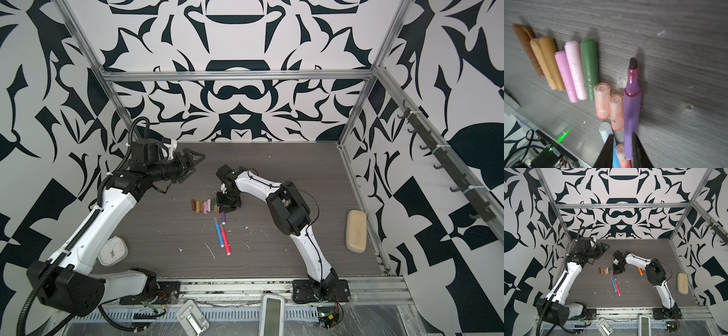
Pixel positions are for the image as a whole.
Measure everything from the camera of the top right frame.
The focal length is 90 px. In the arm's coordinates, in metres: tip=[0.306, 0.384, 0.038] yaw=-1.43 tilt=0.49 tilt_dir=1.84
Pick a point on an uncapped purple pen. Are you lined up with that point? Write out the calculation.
Uncapped purple pen: at (632, 113)
Spot straight below the gripper: (625, 133)
Gap right in the picture ≈ 0.006 m
Gap up in the picture ≈ 0.029 m
Picture right, in the arm's axes = (cos(yaw), sin(yaw)) = (cos(-1.43), sin(-1.43)) = (0.140, -0.990)
Picture up, in the arm's axes = (-sin(yaw), cos(yaw)) = (0.990, 0.140)
Move = gap right × picture right + gap up × picture up = 0.006 × (0.140, -0.990) + 0.029 × (0.990, 0.140) = (0.030, -0.002) m
Target = tip + move = (0.306, 0.384) + (0.030, -0.002) = (0.336, 0.382) m
Length of the move = √(0.030² + (-0.002)²) = 0.030 m
Lined up (within 0.02 m)? 0.030 ≥ 0.02, so no
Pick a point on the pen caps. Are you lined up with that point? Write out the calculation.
Pen caps: at (574, 69)
Spot straight below the gripper: (625, 133)
Gap right in the picture ≈ -0.053 m
Gap up in the picture ≈ 0.058 m
Picture right, in the arm's axes = (cos(yaw), sin(yaw)) = (cos(-1.43), sin(-1.43)) = (0.140, -0.990)
Picture up, in the arm's axes = (-sin(yaw), cos(yaw)) = (0.990, 0.140)
Move = gap right × picture right + gap up × picture up = -0.053 × (0.140, -0.990) + 0.058 × (0.990, 0.140) = (0.050, 0.061) m
Target = tip + move = (0.306, 0.384) + (0.050, 0.061) = (0.356, 0.445) m
Length of the move = √(0.050² + 0.061²) = 0.079 m
Lined up (within 0.02 m)? 0.079 ≥ 0.02, so no
